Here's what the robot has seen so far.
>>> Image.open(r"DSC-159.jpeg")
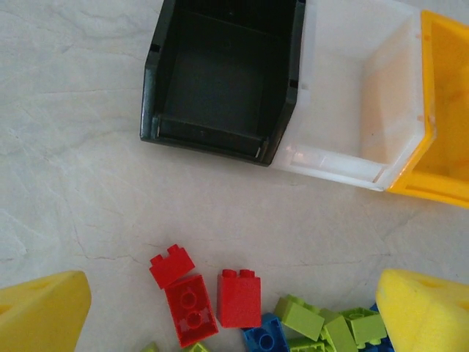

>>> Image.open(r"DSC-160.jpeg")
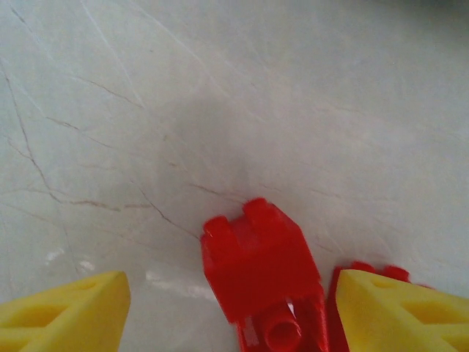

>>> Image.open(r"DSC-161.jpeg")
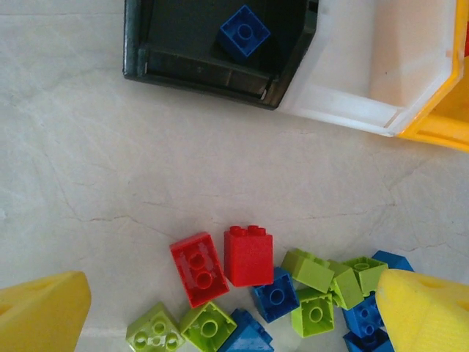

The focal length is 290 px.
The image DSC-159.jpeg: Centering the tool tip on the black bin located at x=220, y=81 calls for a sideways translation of 1 centimetre to the left.
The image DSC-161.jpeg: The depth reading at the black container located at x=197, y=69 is 21 centimetres.
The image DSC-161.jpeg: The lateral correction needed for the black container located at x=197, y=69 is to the left.
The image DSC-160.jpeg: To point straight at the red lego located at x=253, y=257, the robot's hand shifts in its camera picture up.
